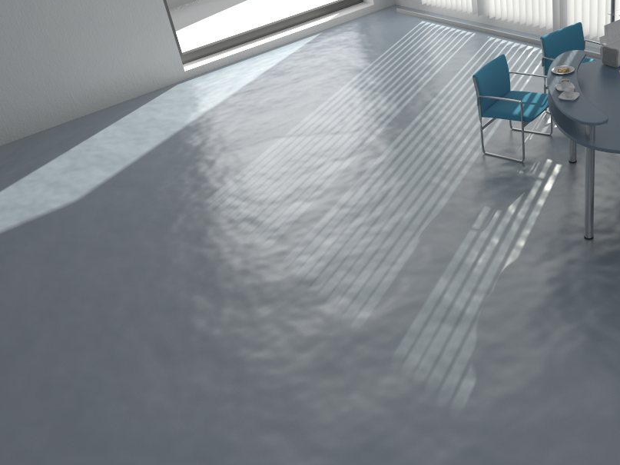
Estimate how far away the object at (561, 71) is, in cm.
480.0
